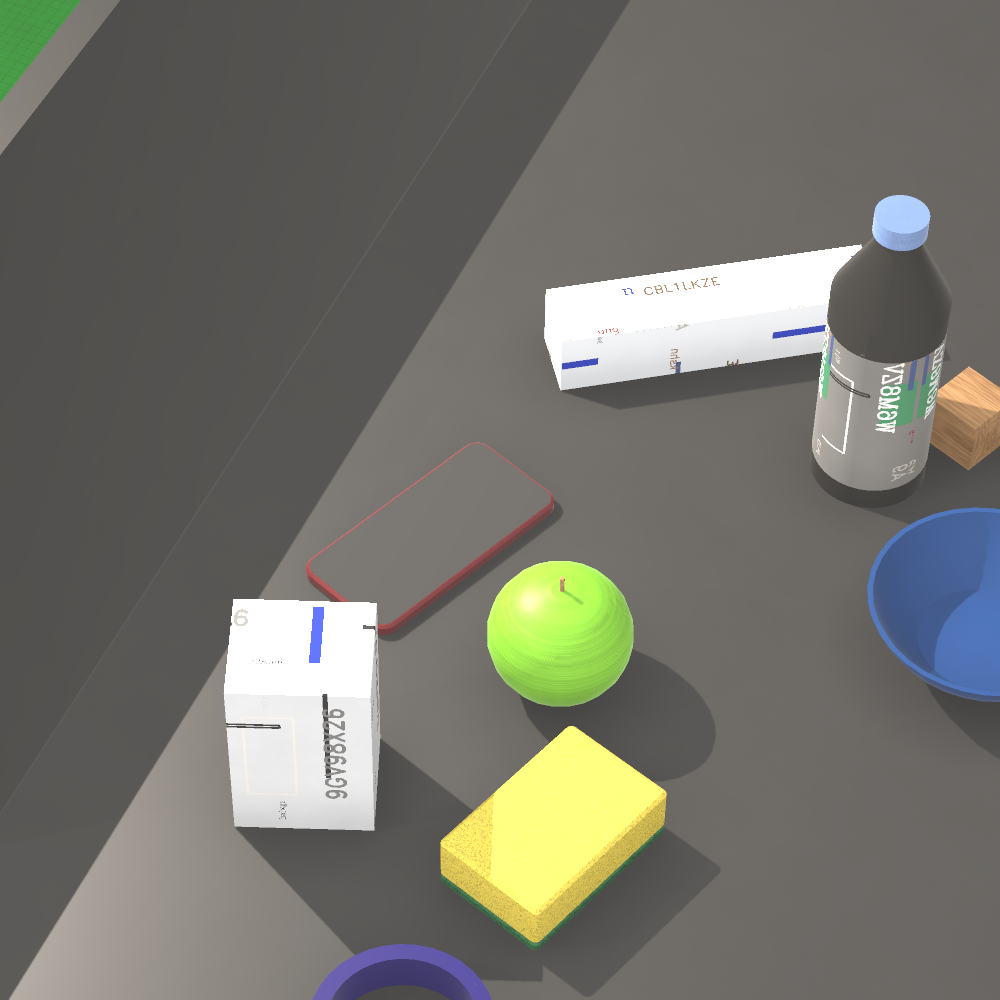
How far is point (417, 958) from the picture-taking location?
5.601 ft

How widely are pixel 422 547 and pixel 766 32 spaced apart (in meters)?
0.505

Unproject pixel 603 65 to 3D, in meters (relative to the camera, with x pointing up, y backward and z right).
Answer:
(0.282, -2.194, 0.067)

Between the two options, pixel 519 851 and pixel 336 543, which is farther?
pixel 336 543

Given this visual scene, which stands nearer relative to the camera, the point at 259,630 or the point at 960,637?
the point at 259,630

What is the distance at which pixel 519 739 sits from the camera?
6.004 feet

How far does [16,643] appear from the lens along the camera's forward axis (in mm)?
2032

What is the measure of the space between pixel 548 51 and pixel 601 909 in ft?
2.212

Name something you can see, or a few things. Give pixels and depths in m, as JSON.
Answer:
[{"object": "phone", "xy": [431, 536], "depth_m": 1.914}, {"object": "bottle", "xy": [881, 362], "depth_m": 1.853}]

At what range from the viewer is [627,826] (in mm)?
1749

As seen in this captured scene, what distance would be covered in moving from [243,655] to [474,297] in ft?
1.336

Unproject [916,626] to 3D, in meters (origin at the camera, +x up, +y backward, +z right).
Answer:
(-0.070, -1.879, 0.232)

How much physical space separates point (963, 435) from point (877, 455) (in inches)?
2.67

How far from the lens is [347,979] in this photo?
169.9cm

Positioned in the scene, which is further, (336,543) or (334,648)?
(336,543)

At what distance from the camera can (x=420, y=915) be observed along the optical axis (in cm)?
175.3

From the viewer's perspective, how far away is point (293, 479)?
1953 millimetres

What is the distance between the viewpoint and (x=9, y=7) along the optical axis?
3405mm
